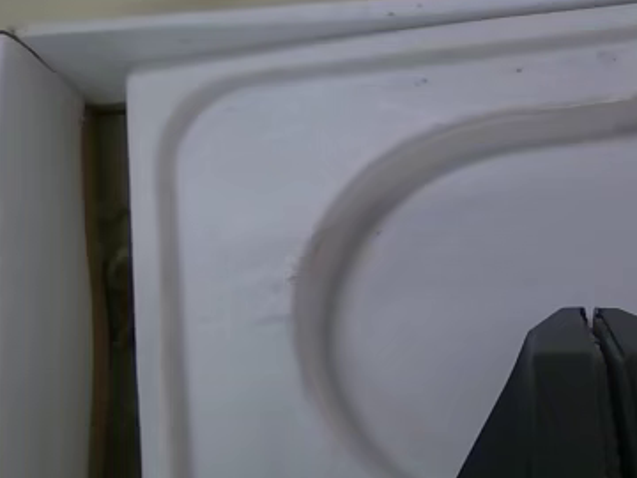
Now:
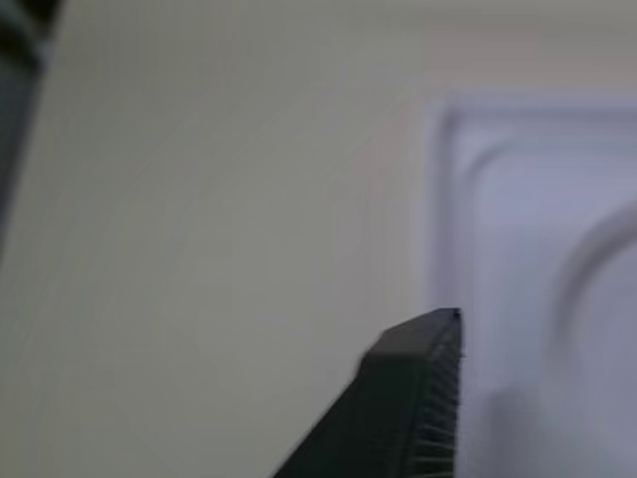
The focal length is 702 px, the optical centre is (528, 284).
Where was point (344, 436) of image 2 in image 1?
on the gripper
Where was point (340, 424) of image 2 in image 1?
on the gripper
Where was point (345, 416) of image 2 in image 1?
on the gripper
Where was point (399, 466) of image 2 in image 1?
on the gripper
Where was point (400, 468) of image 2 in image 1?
on the gripper
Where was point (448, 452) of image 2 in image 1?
on the gripper
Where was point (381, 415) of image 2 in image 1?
on the gripper
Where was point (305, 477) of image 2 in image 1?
on the gripper
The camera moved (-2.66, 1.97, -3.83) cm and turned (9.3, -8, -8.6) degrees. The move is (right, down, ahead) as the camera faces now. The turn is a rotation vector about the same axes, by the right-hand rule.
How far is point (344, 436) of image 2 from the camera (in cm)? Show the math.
Match in image 1: it moves with the camera, so can't triangulate
Depth by eye ≈ 6.7 cm
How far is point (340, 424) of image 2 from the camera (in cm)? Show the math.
Match in image 1: it moves with the camera, so can't triangulate
Depth by eye ≈ 6.8 cm
